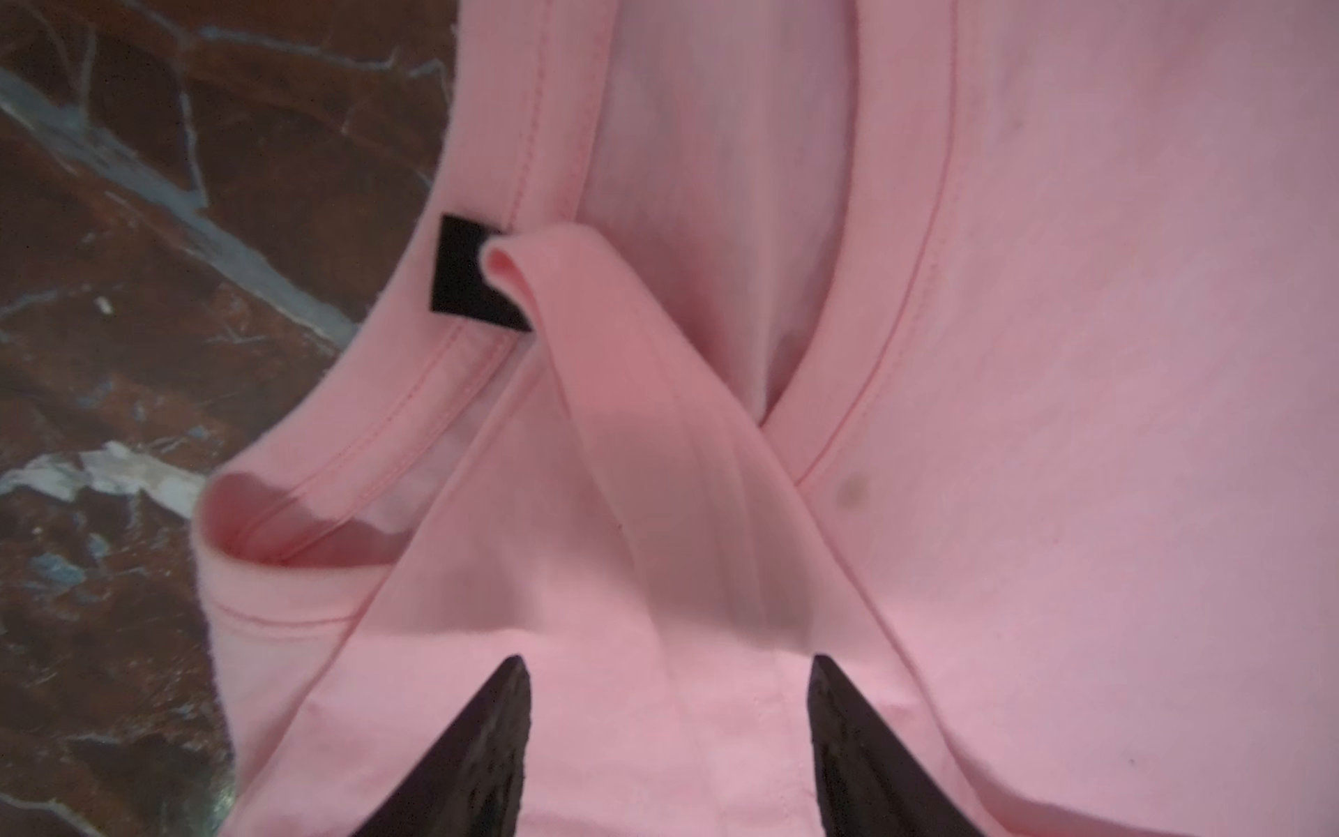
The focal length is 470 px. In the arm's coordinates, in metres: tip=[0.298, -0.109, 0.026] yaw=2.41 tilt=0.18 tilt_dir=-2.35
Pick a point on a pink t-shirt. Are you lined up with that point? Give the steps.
Pink t-shirt: at (913, 405)
Spot straight below the gripper: (662, 636)
Gap right in the picture ≈ 0.052 m
Gap up in the picture ≈ 0.050 m
Picture right, in the arm's axes = (cos(yaw), sin(yaw)) = (cos(2.41), sin(2.41)) = (-0.744, 0.668)
Picture up, in the arm's axes = (-sin(yaw), cos(yaw)) = (-0.668, -0.744)
Move = gap right * picture right + gap up * picture up = 0.052 * (-0.744, 0.668) + 0.050 * (-0.668, -0.744) = (-0.072, -0.002) m
Target = tip + move = (0.298, -0.109) + (-0.072, -0.002) = (0.226, -0.111) m
Distance to move = sqrt((-0.072)^2 + (-0.002)^2) = 0.072 m
Lined up (within 0.02 m)? 0.072 >= 0.02, so no
